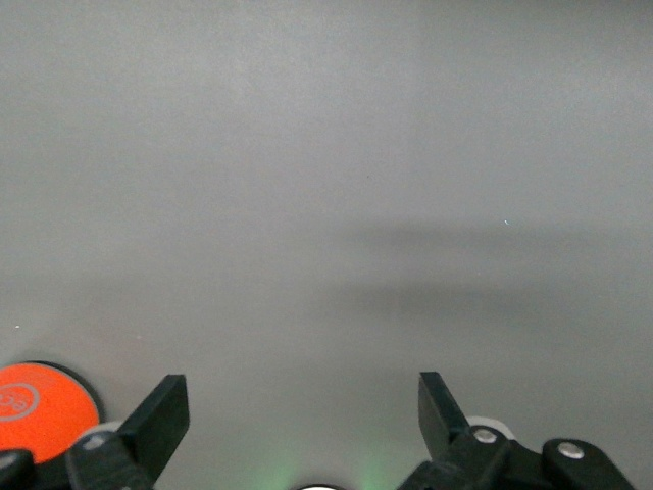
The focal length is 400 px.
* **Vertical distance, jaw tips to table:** 37 cm
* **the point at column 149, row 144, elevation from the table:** 0 cm
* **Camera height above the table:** 51 cm
